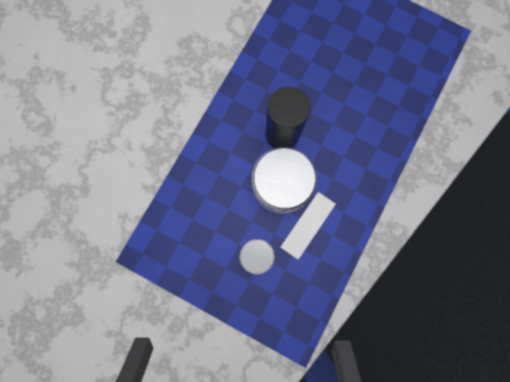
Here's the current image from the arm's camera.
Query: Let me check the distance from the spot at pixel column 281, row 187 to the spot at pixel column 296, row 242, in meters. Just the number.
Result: 0.08
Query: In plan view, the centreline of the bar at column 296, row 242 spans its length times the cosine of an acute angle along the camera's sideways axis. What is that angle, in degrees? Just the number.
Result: 55
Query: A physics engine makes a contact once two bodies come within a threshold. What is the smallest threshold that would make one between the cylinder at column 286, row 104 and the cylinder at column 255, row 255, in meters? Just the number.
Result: 0.13
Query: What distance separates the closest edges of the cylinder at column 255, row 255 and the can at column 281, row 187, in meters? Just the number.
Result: 0.04
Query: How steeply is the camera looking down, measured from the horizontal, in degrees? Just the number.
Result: 79
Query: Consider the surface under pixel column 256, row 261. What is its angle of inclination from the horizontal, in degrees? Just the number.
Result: 0
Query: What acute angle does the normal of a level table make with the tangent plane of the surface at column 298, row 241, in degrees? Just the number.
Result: 90
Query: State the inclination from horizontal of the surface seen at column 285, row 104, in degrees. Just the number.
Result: 0
